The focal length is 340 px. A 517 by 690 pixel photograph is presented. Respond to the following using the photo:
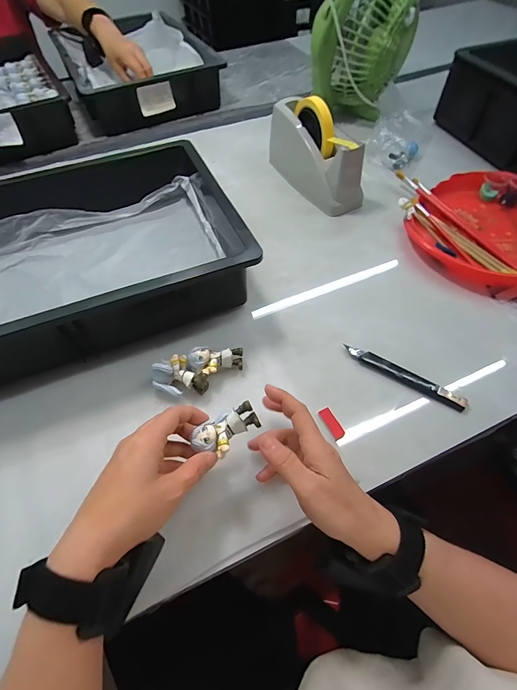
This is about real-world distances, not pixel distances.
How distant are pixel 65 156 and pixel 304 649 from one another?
946 mm

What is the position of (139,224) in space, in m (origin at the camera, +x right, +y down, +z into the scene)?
(-0.196, -0.199, 0.556)

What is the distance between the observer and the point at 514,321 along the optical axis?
0.435m

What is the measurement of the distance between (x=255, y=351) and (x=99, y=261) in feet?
0.931

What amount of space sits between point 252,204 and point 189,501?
46.7 cm

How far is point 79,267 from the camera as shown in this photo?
497 mm

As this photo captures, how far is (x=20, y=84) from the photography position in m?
0.790

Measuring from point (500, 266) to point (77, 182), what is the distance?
736 mm

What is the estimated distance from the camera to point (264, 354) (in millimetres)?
414

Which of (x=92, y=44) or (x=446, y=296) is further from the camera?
(x=92, y=44)

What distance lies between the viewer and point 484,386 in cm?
37.7

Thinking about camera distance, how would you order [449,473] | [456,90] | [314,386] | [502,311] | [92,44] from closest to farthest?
[314,386] → [502,311] → [449,473] → [456,90] → [92,44]

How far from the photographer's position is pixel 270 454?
27.5 centimetres

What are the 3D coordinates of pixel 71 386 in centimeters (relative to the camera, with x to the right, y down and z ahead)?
(-21.9, 4.9, 39.4)

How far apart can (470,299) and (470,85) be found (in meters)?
0.467

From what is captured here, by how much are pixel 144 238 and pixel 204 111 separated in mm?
457

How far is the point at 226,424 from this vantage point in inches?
11.74

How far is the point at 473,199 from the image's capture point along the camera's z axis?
0.557 metres

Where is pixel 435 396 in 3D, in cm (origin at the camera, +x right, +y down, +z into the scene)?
(19.6, 5.6, 37.4)

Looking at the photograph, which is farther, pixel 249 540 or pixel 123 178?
pixel 123 178

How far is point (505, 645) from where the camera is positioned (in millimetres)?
248

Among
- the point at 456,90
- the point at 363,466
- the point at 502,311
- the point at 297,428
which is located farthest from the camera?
the point at 456,90
